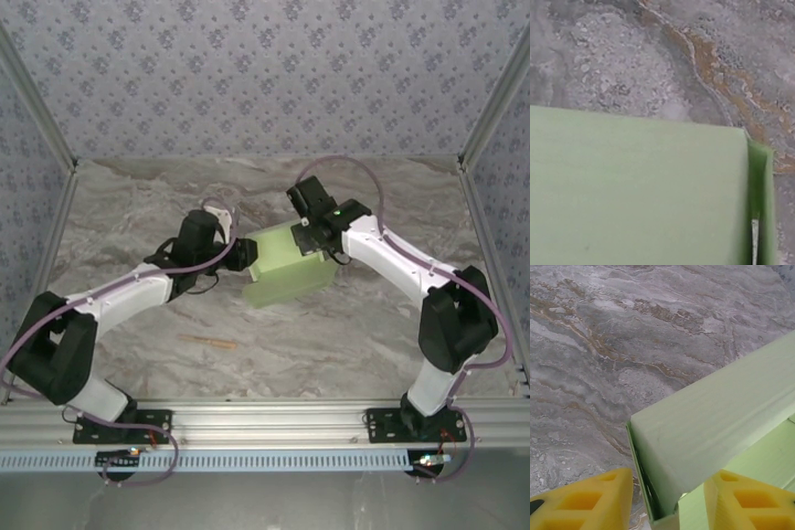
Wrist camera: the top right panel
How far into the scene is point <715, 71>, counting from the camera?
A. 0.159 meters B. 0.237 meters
B.
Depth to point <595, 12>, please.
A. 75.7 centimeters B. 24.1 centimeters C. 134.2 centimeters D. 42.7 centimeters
B.
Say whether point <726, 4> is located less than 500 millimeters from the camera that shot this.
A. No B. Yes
B.
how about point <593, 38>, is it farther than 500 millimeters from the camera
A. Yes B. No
B.
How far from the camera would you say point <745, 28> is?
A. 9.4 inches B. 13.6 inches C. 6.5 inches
A.
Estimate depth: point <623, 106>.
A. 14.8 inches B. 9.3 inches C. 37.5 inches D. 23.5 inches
B.
